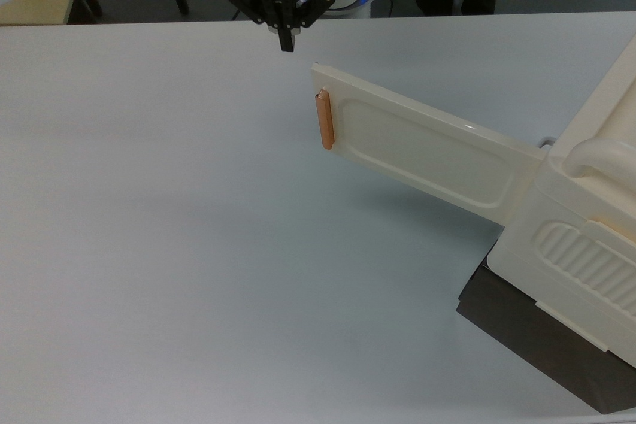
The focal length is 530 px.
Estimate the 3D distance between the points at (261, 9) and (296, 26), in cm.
4.2
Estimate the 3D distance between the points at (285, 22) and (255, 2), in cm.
4.2
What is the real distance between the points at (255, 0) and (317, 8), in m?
0.079
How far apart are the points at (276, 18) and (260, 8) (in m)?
0.025
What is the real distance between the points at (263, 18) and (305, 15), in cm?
5.0
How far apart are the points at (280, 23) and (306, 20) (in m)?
0.034
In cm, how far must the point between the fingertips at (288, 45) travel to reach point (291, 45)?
1.3
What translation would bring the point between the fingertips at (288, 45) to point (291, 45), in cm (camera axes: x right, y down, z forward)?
0.6, 0.4, -1.2
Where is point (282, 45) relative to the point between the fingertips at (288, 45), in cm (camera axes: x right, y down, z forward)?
-0.4, 0.5, -1.3
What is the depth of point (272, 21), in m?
0.612
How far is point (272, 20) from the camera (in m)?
0.611
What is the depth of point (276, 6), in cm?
59.7
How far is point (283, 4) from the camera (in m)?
0.582
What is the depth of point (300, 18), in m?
0.608
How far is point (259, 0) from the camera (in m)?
0.612
